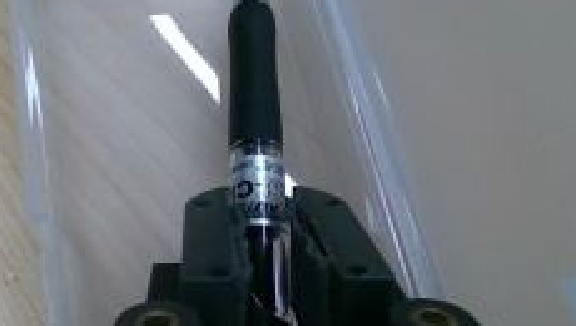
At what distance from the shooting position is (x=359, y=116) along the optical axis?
5.66 inches

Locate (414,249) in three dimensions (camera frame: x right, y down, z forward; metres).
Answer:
(0.029, 0.021, 0.133)

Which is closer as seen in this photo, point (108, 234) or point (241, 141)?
point (241, 141)

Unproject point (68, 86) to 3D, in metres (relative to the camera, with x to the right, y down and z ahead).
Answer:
(-0.054, -0.019, 0.130)

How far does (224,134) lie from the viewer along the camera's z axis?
0.441 ft

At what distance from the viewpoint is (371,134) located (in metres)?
0.142

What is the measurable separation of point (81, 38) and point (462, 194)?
0.341ft

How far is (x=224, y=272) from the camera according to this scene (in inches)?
2.88

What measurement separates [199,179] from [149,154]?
14mm

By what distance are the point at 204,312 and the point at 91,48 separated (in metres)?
0.090

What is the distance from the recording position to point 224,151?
132 mm

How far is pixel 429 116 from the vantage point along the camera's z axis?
0.149 m

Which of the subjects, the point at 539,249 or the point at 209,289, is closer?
the point at 209,289

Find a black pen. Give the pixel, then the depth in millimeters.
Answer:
(254, 91), 107 millimeters

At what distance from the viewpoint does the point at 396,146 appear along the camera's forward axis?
143 millimetres

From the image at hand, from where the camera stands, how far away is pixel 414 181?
141 mm

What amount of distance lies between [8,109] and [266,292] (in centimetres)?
8.2

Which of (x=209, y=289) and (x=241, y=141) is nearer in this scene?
(x=209, y=289)
